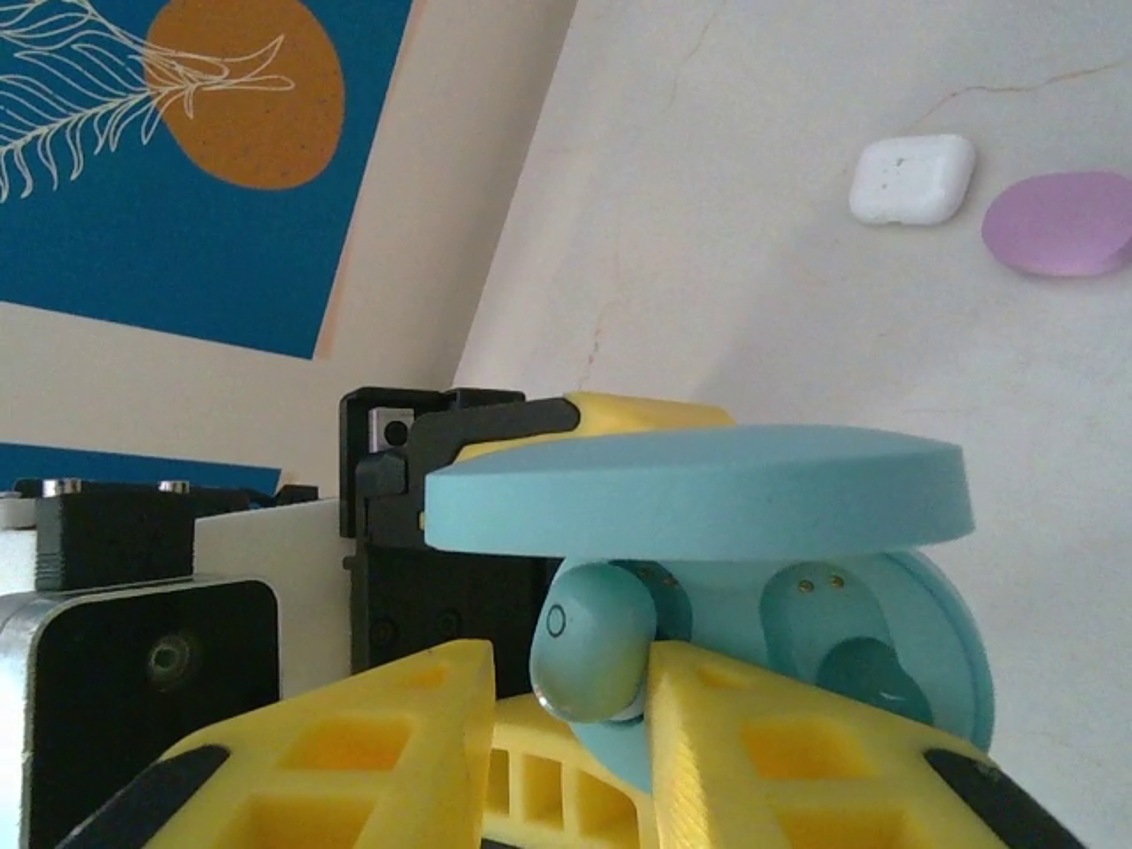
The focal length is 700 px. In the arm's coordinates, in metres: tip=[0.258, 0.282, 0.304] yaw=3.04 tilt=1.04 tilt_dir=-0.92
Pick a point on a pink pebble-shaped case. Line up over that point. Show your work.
Pink pebble-shaped case: at (1062, 223)
Going straight down, the gripper lands at: (572, 673)
Gap right in the picture ≈ 0.008 m
Gap up in the picture ≈ 0.161 m
Picture right, in the arm's axes = (cos(yaw), sin(yaw)) = (cos(3.04), sin(3.04)) = (-0.995, 0.101)
Picture up, in the arm's axes = (-sin(yaw), cos(yaw)) = (-0.101, -0.995)
Move = gap right · picture right + gap up · picture up = 0.008 · (-0.995, 0.101) + 0.161 · (-0.101, -0.995) = (-0.024, -0.159) m
Goal = tip + move = (0.258, 0.282) + (-0.024, -0.159) = (0.234, 0.123) m
Length of the move = √((-0.024)² + (-0.159)²) = 0.161 m
Lined up before moving (within 0.02 m)? 0.161 ≥ 0.02, so no
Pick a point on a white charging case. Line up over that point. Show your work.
White charging case: at (911, 179)
Going straight down, the gripper lands at: (572, 673)
Gap right in the picture ≈ -0.052 m (measured in the arm's xy plane; from this camera angle, the point appears right of the landing spot)
Gap up in the picture ≈ 0.213 m
Picture right, in the arm's axes = (cos(yaw), sin(yaw)) = (cos(3.04), sin(3.04)) = (-0.995, 0.101)
Picture up, in the arm's axes = (-sin(yaw), cos(yaw)) = (-0.101, -0.995)
Move = gap right · picture right + gap up · picture up = -0.052 · (-0.995, 0.101) + 0.213 · (-0.101, -0.995) = (0.030, -0.217) m
Goal = tip + move = (0.258, 0.282) + (0.030, -0.217) = (0.288, 0.065) m
Length of the move = √(0.030² + (-0.217)²) = 0.219 m
Lined up before moving (within 0.02 m)? 0.219 ≥ 0.02, so no
